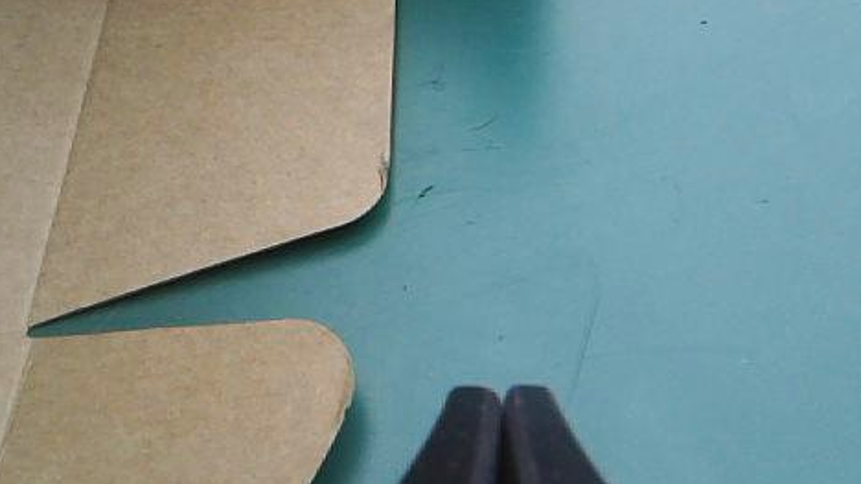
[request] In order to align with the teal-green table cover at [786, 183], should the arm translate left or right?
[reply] right
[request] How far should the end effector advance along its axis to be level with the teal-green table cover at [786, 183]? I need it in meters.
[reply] 0.160 meters
